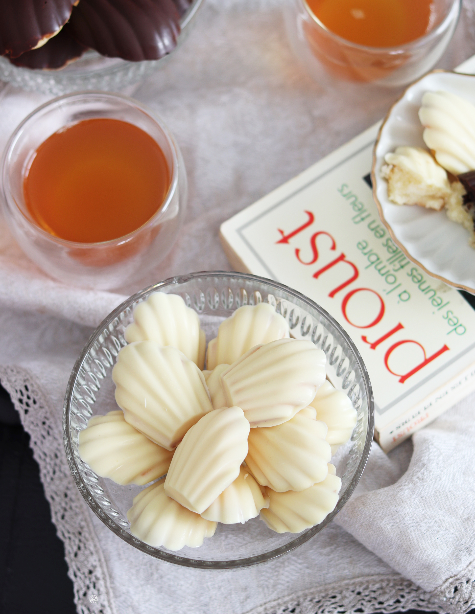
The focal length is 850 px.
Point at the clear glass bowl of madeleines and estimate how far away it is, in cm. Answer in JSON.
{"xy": [218, 419], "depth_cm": 31.4}
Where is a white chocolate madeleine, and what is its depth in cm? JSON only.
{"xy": [274, 380], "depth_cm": 31.8}
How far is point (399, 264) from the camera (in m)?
0.423
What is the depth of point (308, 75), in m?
0.470
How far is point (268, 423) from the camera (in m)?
0.322
